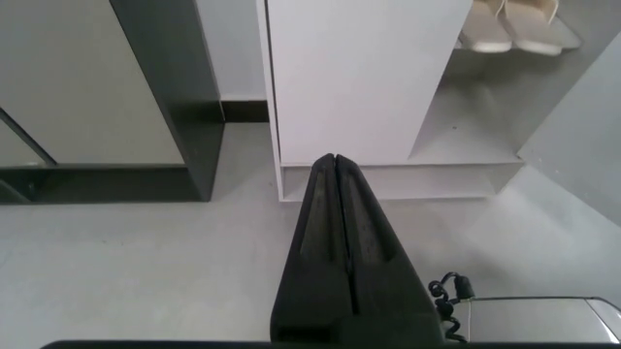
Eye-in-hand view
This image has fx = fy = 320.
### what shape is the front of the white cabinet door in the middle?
Roughly rectangular

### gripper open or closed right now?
Closed, or very nearly

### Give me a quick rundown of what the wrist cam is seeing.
The view looks across a pale, smooth floor toward some cabinets. There's a white cabinet in the middle with an open section on its right holding some pale items, and a grey unit with a dark frame on the left. Black gripper fingers point up from the bottom, and a light-coloured object with a coiled black cable sits at the lower right.

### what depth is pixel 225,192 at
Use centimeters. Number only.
65.3

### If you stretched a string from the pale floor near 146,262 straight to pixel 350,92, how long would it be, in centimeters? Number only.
46.0

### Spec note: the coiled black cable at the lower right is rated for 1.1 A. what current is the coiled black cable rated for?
1.1 A

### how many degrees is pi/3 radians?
60 degrees

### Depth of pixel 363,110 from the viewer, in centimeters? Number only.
44.4

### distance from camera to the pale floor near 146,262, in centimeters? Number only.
56.2

